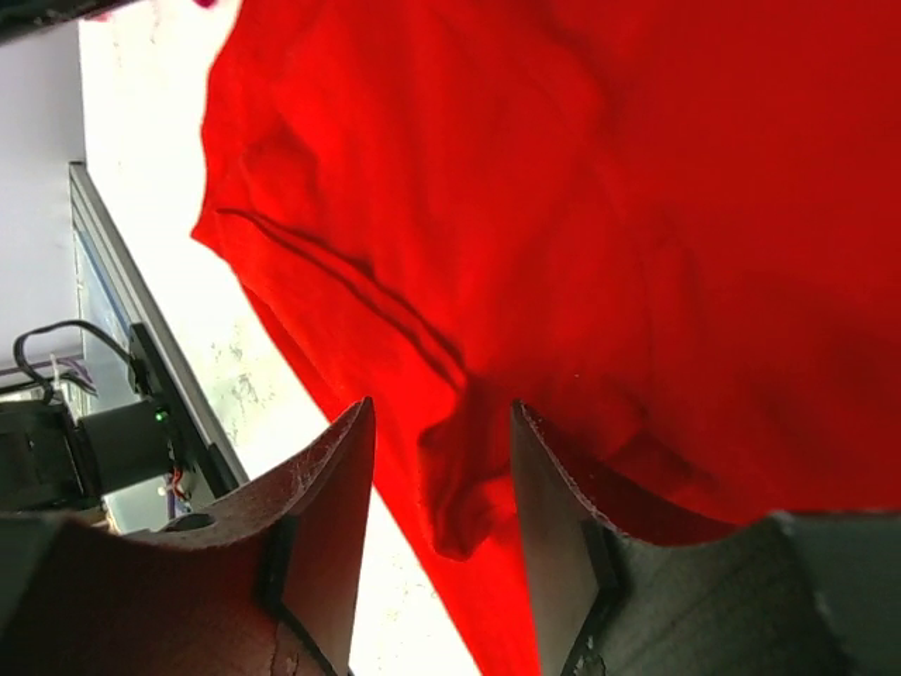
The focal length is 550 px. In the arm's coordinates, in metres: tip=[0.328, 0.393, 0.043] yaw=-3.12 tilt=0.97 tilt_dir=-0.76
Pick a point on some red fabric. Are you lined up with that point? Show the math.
Red fabric: at (611, 214)
Spot straight below the gripper: (485, 399)
Offset right in the picture ≈ 0.036 m
Offset up in the picture ≈ 0.053 m
Picture right, in the arm's axes = (cos(yaw), sin(yaw)) = (cos(-3.12), sin(-3.12)) = (-1.000, -0.022)
Picture up, in the arm's axes = (-sin(yaw), cos(yaw)) = (0.022, -1.000)
Move = offset right * picture right + offset up * picture up = 0.036 * (-1.000, -0.022) + 0.053 * (0.022, -1.000) = (-0.035, -0.054) m
New position = tip + move = (0.328, 0.393) + (-0.035, -0.054) = (0.293, 0.339) m
Length of the move = sqrt((-0.035)^2 + (-0.054)^2) = 0.064 m
Lined up (within 0.02 m)? 0.064 >= 0.02, so no
